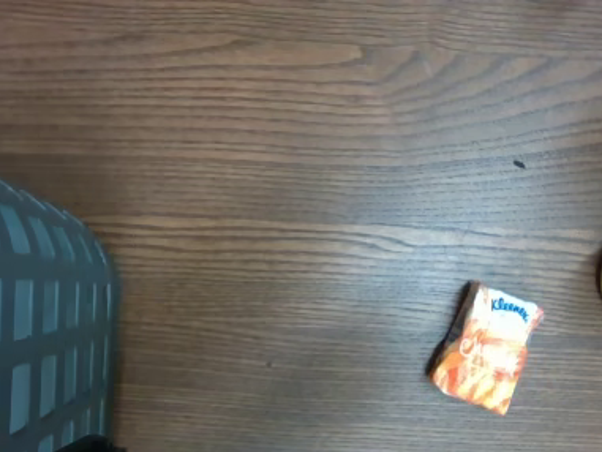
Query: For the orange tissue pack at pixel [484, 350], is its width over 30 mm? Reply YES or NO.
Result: YES
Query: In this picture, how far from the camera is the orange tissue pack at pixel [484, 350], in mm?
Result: 325 mm
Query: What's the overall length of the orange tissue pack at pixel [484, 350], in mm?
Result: 73 mm
